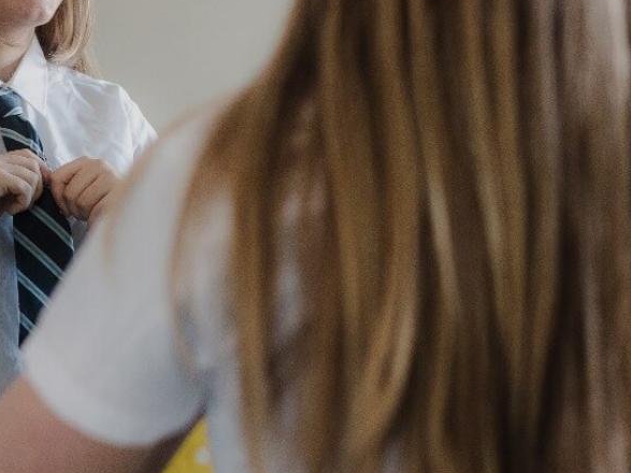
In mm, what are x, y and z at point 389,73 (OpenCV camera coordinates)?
(37, -81, 615)

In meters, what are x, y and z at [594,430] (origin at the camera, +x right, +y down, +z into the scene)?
(0.15, 0.10, 0.64)

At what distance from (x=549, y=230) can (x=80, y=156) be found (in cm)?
73

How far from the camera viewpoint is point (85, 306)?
66cm

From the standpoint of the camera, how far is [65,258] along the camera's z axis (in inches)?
48.8

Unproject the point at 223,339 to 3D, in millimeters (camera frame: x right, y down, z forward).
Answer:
(-48, 53, 648)

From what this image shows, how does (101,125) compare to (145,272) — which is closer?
(145,272)

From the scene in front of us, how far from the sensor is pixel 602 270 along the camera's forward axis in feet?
2.08

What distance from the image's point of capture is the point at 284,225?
624 millimetres

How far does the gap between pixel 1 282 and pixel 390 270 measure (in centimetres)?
71

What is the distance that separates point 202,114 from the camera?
654 mm

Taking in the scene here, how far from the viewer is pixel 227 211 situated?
63 cm

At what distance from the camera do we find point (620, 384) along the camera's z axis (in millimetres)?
647

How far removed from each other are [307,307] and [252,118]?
101 mm

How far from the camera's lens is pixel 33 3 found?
1231 mm

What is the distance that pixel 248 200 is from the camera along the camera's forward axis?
0.61 meters

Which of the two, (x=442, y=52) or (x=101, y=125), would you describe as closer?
(x=442, y=52)

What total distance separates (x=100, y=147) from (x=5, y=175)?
10cm

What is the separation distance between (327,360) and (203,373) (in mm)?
80

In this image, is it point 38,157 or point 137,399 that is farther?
point 38,157

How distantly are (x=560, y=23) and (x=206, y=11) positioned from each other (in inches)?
27.5
